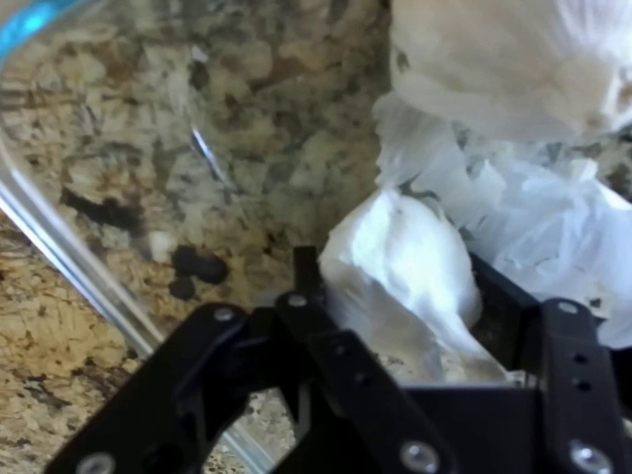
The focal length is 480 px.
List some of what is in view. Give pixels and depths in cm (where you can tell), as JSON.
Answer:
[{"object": "garlic bulb", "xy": [405, 254], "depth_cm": 13.0}, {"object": "clear glass bowl", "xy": [67, 254]}]

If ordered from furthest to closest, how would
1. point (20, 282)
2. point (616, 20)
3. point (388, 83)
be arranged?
point (20, 282) → point (388, 83) → point (616, 20)

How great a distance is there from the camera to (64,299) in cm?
20.4

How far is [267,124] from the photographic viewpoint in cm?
15.1

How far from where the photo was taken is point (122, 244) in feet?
0.605

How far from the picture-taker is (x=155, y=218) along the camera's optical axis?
0.176 metres

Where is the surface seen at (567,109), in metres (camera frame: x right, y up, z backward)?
(0.049, 0.025, -0.097)

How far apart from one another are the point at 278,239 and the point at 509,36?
10.3 centimetres

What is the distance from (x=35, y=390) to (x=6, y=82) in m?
0.163

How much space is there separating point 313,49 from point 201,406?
99 millimetres

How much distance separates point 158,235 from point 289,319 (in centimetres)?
8.5

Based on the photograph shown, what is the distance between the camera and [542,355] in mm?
98

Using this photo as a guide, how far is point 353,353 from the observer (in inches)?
3.76

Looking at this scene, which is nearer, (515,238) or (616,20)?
(616,20)

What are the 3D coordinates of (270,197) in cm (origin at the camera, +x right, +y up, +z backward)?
(-1.6, 1.4, -16.5)

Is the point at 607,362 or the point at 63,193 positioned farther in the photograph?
the point at 63,193

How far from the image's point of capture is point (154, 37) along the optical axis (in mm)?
140

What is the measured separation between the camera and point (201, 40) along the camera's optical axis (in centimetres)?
13.9
